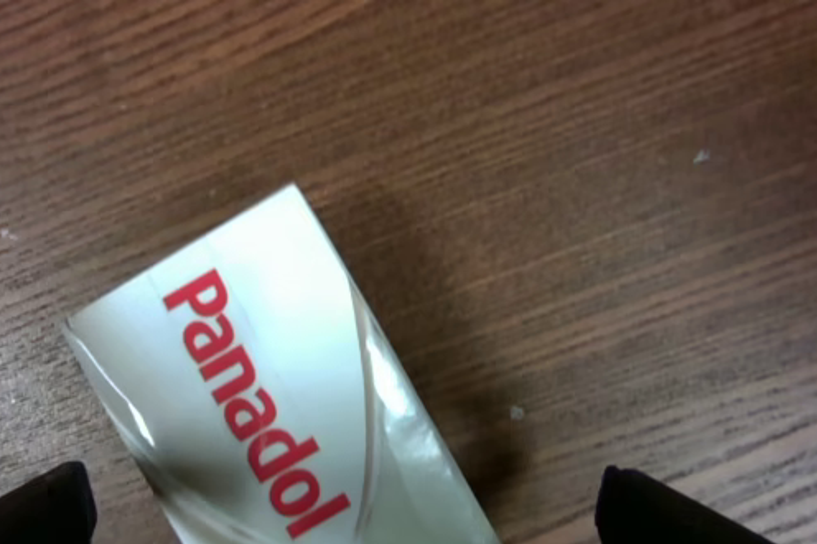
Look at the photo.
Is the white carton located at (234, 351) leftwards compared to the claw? Yes.
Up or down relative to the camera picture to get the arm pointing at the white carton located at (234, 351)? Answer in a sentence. As shown by the wrist cam, the gripper reaches the white carton located at (234, 351) in aim by moving up.
